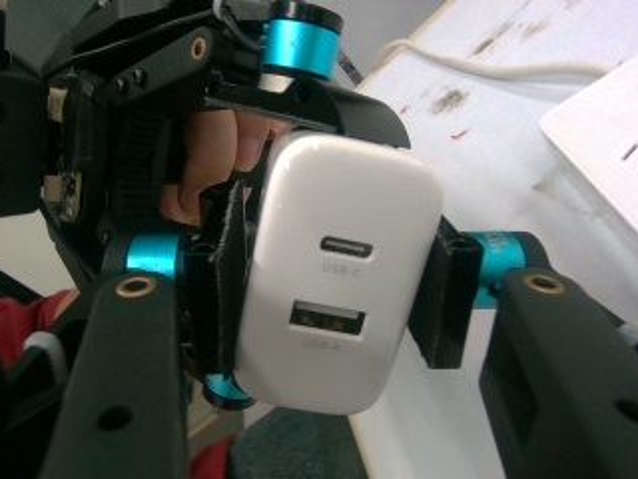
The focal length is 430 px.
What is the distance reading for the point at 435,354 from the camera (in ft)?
0.309

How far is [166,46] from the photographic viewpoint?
0.356 ft

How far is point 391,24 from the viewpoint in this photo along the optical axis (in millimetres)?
1794

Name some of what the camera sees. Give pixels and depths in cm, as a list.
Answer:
- charger (337, 270): 8.8 cm

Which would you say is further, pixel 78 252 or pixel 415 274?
pixel 78 252

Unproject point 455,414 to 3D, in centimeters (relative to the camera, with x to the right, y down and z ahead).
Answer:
(5.5, 7.1, 18.1)

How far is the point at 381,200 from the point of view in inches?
3.37

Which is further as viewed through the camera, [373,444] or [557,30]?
[557,30]

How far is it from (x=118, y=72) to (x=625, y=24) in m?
0.288

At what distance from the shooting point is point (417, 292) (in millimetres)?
98

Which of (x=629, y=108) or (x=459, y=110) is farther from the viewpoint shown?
(x=459, y=110)

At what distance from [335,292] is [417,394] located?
130 mm

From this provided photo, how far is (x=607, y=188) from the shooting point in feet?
0.548

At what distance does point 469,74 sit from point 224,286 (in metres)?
0.334

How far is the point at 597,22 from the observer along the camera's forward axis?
28.9cm

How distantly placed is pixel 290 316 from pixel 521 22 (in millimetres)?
364

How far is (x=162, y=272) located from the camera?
83 mm

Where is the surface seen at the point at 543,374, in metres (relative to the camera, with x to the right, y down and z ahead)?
(0.031, 0.019, 0.063)
